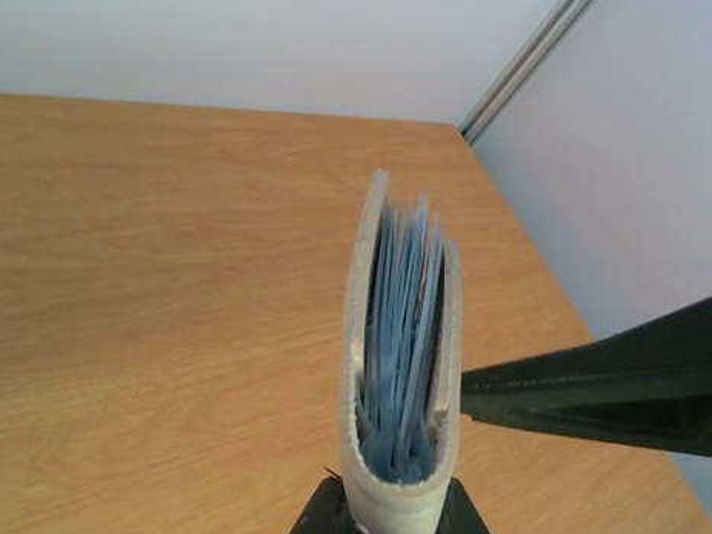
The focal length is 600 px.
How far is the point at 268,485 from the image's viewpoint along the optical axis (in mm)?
469

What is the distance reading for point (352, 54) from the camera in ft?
2.426

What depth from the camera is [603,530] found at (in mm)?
602

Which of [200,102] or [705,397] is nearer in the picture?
[705,397]

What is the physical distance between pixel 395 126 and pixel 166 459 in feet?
1.898

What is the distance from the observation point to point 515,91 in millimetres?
906

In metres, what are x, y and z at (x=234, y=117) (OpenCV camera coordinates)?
(-0.140, -0.172, 0.713)

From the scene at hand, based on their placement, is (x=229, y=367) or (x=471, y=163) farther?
(x=471, y=163)

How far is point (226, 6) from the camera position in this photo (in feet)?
1.999

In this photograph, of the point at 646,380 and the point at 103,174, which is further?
the point at 103,174

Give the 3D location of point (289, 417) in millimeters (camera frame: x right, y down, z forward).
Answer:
(-56, 129, 514)

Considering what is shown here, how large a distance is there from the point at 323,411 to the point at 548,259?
0.499 metres

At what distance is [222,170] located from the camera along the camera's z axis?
2.145ft

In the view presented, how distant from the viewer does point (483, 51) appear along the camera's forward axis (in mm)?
841

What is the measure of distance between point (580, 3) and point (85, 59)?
61.4 cm

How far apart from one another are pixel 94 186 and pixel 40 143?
6.2cm

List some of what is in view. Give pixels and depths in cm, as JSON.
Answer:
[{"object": "card holder", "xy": [397, 333], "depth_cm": 8.7}]

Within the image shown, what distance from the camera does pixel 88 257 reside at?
1.696 ft
